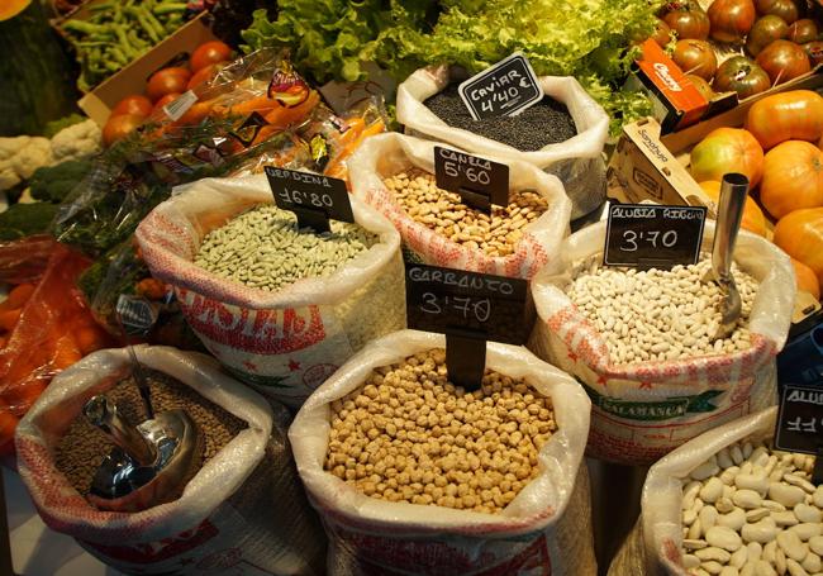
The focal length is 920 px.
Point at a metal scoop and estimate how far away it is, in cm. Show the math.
Pixel: (727, 250)
Endpoints: (722, 337), (732, 174)
Apparent span = √((732 - 722)² + (337 - 174)²) = 163 px
Actual span ≈ 19.0 cm
Distance from the camera = focal length · actual span / apparent span = 920 · 19.0 / 163 = 107.2 cm
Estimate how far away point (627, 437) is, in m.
1.148
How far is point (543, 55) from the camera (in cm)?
148.1
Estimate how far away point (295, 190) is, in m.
1.188
